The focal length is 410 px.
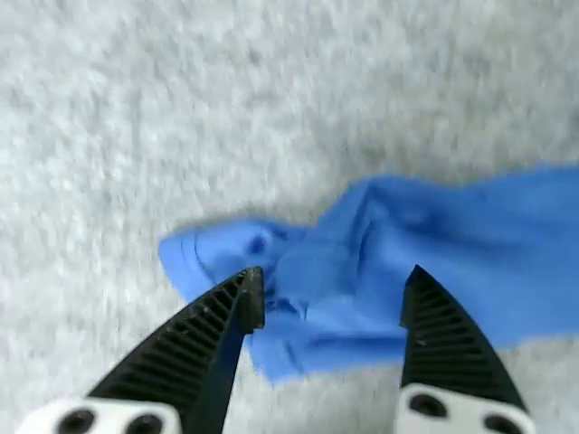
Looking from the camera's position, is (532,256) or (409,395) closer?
(409,395)

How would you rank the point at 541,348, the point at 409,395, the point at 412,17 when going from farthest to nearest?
the point at 541,348
the point at 412,17
the point at 409,395

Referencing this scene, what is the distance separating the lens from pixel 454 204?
0.491ft

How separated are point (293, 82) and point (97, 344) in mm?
154

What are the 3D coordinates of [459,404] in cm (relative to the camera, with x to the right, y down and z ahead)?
(3.2, 3.4, 7.3)

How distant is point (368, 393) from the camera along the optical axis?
0.706 ft

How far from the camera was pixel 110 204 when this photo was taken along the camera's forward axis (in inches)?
6.47

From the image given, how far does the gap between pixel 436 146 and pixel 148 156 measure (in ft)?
0.350

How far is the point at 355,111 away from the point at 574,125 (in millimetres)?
79

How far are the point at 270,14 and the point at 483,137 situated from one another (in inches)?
3.42

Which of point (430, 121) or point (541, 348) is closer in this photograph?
point (430, 121)

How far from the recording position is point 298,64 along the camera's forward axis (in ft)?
0.454

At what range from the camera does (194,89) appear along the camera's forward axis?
0.143 metres

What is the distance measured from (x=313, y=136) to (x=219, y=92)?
1.44 inches

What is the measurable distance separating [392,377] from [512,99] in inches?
5.55

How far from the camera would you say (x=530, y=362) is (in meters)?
0.203

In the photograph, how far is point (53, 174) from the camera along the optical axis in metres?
0.158

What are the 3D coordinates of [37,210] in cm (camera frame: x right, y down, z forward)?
(-9.6, -0.1, 16.6)

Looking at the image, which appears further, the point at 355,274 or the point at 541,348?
the point at 541,348

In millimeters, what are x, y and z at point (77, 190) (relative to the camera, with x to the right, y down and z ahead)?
(-78, -9, 161)

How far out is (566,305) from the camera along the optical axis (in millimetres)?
155

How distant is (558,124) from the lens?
0.482ft

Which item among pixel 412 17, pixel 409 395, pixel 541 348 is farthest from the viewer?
pixel 541 348
